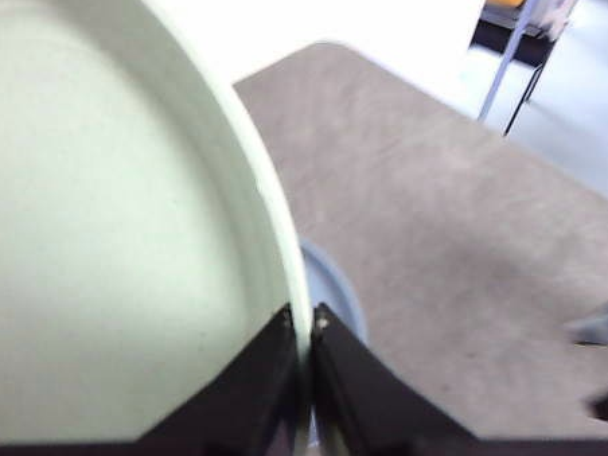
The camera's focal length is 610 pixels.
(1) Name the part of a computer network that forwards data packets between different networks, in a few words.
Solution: A router
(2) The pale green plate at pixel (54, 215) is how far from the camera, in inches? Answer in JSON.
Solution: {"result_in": 6.6}
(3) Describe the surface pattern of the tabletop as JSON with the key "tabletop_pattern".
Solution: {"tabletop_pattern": "mottled grey-brown"}
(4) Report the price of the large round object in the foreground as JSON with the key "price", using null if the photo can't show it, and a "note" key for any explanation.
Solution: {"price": null, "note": "The price can't be told from the photo."}
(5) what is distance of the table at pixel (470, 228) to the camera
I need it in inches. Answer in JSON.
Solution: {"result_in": 31.9}
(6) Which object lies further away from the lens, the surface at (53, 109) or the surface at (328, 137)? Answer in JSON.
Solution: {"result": "surface at (328, 137)"}
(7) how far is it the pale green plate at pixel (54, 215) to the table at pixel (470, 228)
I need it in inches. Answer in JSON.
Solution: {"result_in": 27.7}
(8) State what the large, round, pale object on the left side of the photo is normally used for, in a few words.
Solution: Holding or serving food
